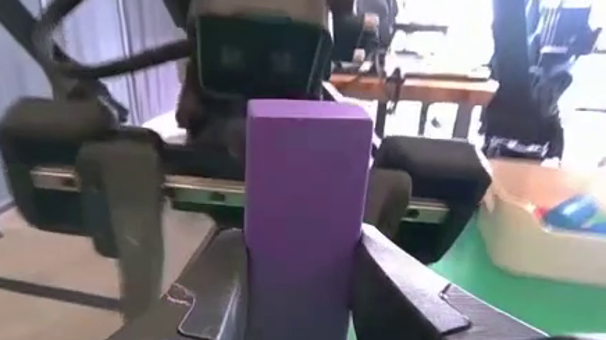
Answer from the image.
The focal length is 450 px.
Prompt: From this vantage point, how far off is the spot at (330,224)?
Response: 3.7 inches

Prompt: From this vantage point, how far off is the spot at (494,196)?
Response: 19.8 inches

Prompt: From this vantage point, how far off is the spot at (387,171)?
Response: 7.3 inches

